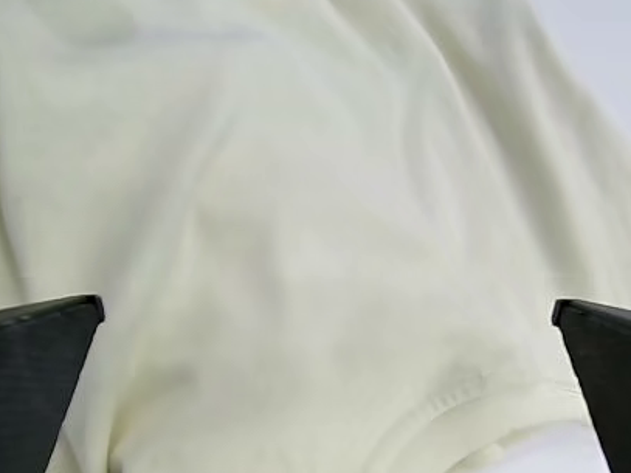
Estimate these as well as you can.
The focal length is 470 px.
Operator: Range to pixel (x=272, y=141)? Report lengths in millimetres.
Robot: Roughly 183 millimetres from the viewpoint.
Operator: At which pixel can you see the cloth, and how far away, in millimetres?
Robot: (x=303, y=238), 171 millimetres
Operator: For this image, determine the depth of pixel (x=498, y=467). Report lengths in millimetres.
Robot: It's 170 millimetres away.
